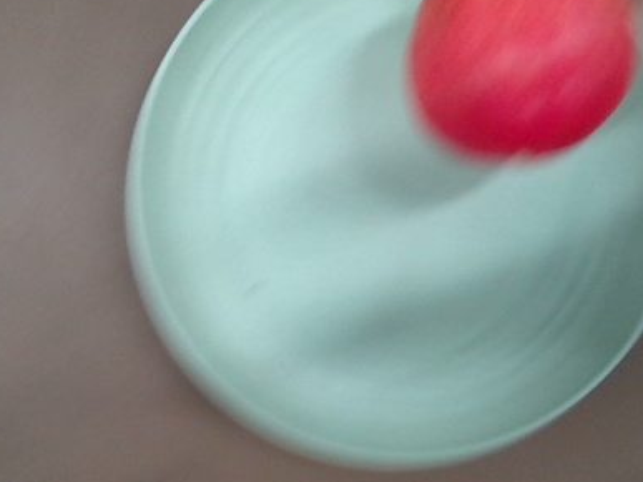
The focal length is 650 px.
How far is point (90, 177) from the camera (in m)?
0.292
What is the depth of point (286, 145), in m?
0.282
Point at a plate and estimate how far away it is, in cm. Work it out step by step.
Pixel: (389, 301)
Endpoints: (182, 28), (628, 347)
Size in the image = √((628 − 182)² + (347 − 28)²) = 548 px
Actual size ≈ 23.2 cm
Depth = focal length × actual size / size in the image = 650 × 23.2 / 548 = 27.5 cm
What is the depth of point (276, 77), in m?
0.277
